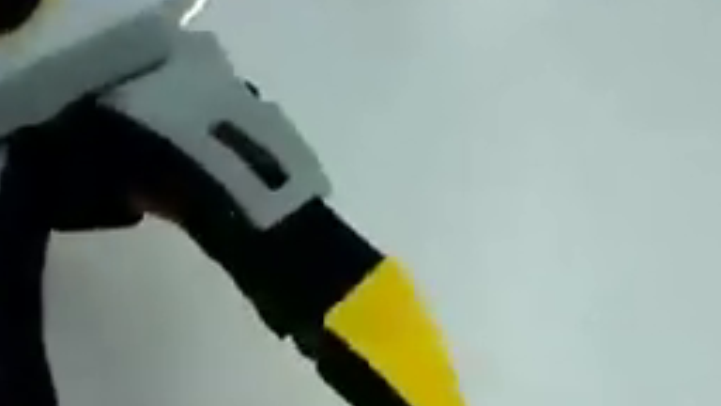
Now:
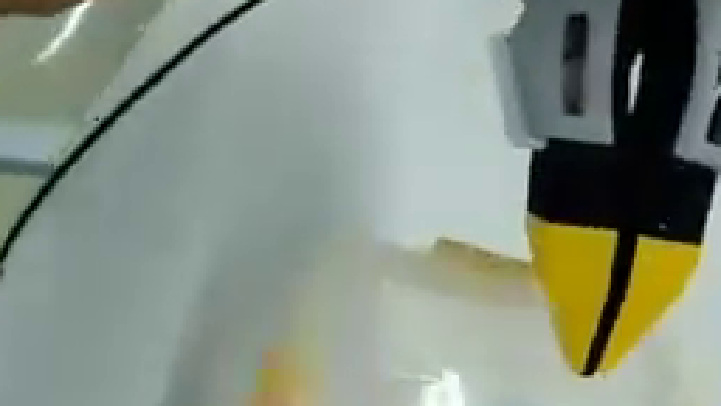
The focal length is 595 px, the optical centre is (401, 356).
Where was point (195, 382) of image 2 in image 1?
out of view
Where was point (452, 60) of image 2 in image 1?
[453, 130]
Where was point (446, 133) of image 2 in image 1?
[435, 228]
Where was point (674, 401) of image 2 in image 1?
out of view
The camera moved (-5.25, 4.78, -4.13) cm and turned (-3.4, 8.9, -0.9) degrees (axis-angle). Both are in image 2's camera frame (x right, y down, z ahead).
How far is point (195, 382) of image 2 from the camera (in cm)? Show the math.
Match in image 1: out of view, so can't triangulate
Estimated depth ~ 20.9 cm
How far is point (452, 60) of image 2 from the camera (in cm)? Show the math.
Match in image 1: (453, 130)
Lens distortion: too large to triangulate
Estimated depth ~ 36.6 cm
